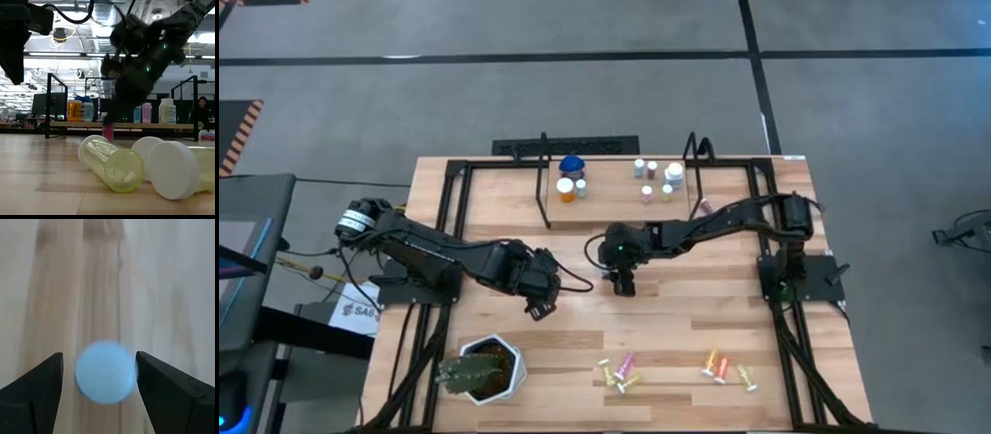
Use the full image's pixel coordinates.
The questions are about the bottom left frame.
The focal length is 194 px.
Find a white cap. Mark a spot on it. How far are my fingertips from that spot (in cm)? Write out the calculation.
Where the fingertips would meet: at (100, 360), depth ≈ 10.9 cm
White cap: at (106, 372), depth ≈ 8.1 cm
Forward = object depth − fingertip depth = 8.1 − 10.9 = -2.8 cm
Right of the fingertips ≈ 0.0 cm
Down from the fingertips ≈ 0.0 cm
Distance = √(forward² + right² + down²) = √((-2.8)² + 0.0² + 0.0²) = 2.8 cm
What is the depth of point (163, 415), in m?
0.076
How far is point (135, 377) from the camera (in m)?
0.082
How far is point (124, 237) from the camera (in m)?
0.176
